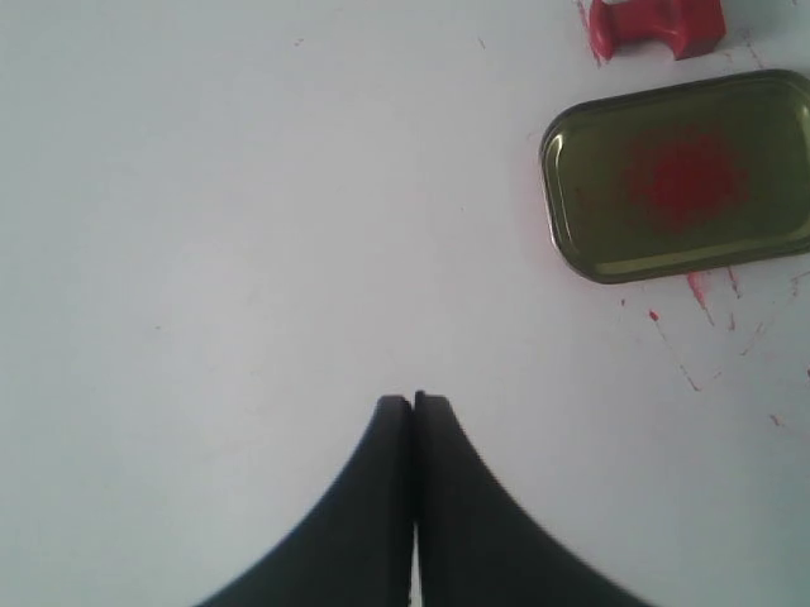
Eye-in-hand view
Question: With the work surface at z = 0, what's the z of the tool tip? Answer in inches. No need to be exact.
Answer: About 7 in.

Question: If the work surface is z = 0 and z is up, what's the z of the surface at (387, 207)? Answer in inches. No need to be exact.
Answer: About 0 in.

